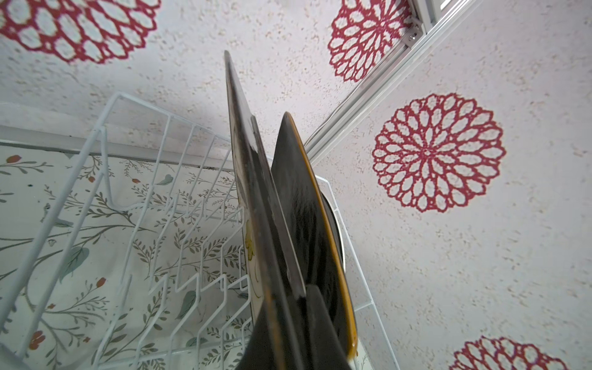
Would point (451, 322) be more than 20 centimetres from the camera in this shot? yes
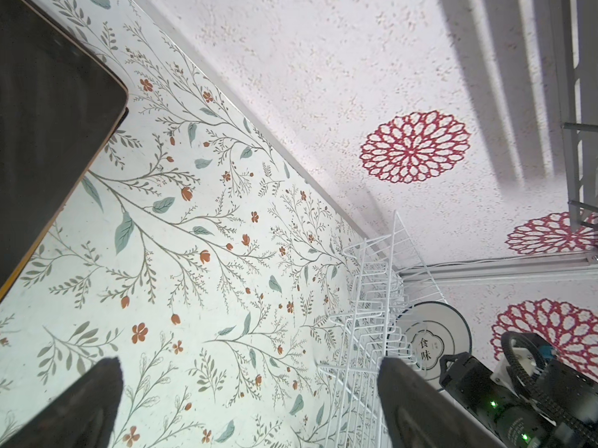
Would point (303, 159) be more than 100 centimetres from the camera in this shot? no
